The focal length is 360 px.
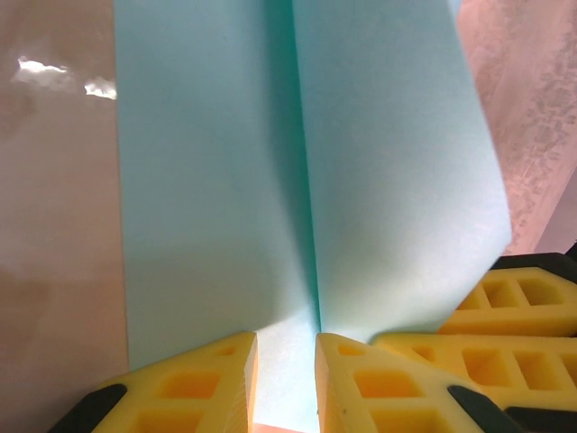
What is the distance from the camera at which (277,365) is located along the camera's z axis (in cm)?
10.3

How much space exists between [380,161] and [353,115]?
1.2cm

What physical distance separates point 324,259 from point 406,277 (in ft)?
0.067

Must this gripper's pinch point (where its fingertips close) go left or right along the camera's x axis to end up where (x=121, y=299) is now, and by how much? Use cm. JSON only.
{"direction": "left", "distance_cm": 2.8}

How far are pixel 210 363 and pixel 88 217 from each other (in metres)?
0.039

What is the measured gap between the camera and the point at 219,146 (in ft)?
0.197

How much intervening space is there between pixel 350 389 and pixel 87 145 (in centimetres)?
5.8

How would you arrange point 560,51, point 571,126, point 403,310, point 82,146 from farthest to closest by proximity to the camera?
point 571,126 > point 560,51 > point 403,310 > point 82,146

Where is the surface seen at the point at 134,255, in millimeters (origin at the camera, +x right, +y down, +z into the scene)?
(-25, 6, 59)

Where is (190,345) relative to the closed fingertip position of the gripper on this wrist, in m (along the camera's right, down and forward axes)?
(-0.021, -0.007, -0.017)

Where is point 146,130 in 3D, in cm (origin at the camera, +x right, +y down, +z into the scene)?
(-2.0, -1.3, 5.1)

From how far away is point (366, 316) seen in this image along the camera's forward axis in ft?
0.306

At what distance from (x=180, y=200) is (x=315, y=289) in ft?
0.180

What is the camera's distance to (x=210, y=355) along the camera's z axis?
76mm

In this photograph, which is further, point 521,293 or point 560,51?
point 560,51

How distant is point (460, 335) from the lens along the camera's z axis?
8.2cm

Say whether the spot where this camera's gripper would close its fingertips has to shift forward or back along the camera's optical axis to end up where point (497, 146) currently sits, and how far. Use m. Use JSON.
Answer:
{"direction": "forward", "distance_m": 0.088}

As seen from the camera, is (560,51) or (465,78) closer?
(465,78)

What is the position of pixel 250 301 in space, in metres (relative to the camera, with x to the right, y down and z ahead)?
(-0.008, 0.019, 0.083)

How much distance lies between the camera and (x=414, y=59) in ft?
0.224

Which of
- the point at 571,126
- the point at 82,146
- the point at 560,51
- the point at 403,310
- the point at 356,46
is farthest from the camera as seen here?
the point at 571,126

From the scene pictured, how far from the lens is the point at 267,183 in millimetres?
72

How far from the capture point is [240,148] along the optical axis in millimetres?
63

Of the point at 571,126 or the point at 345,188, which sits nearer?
the point at 345,188

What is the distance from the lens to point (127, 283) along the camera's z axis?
0.060 m

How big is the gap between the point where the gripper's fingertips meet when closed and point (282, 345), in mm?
7

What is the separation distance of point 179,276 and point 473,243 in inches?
2.54
